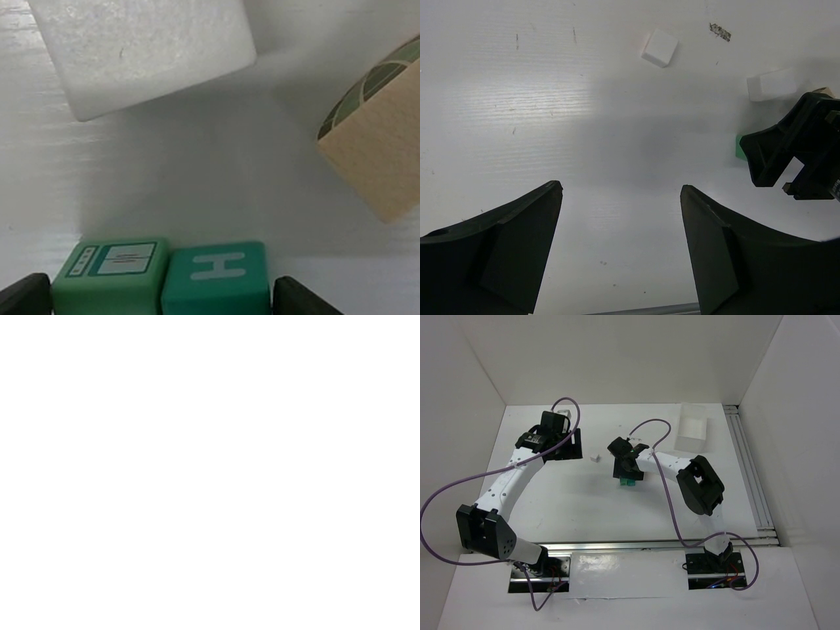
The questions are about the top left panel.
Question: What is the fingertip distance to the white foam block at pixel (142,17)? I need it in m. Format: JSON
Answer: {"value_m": 0.074}

